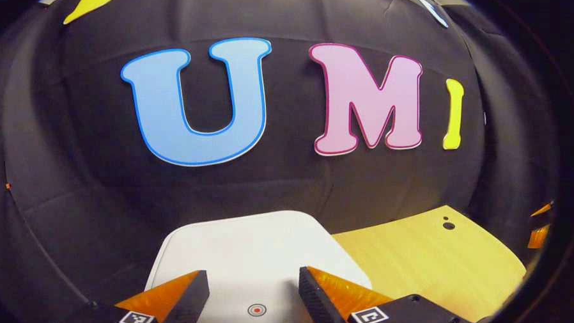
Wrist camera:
Range to the flat white lid at x=253, y=254, in mm? Digits only. Answer: 206
Range to pixel x=343, y=144, in mm? Digits only. Answer: 502
Range to pixel x=137, y=127, in mm? Digits only. Answer: 367
